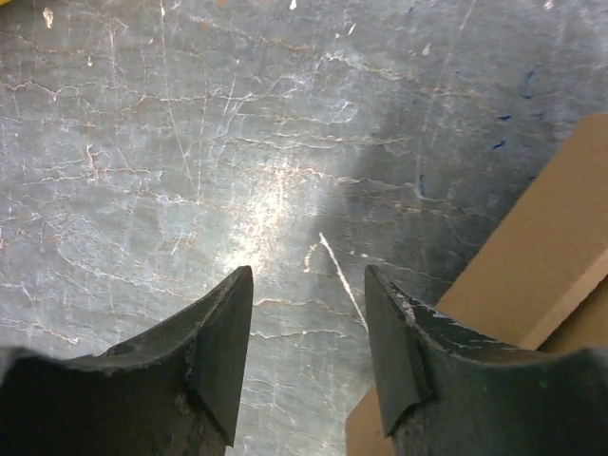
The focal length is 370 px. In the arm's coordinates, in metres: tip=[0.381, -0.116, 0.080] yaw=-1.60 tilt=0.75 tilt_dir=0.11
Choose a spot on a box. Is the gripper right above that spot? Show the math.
Box: at (528, 292)
Where the gripper would land: (319, 245)
Offset right in the picture ≈ 0.081 m
Offset up in the picture ≈ -0.002 m
Picture right, in the arm's axes = (cos(yaw), sin(yaw)) = (cos(-1.60), sin(-1.60)) = (-0.029, -1.000)
Picture up, in the arm's axes = (-sin(yaw), cos(yaw)) = (1.000, -0.029)
Move = offset right × picture right + offset up × picture up = 0.081 × (-0.029, -1.000) + (-0.002) × (1.000, -0.029) = (-0.004, -0.081) m
Goal = tip + move = (0.381, -0.116) + (-0.004, -0.081) = (0.377, -0.197) m
Distance to move = √((-0.004)² + (-0.081)²) = 0.081 m
Lined up (within 0.02 m)? 0.081 ≥ 0.02, so no
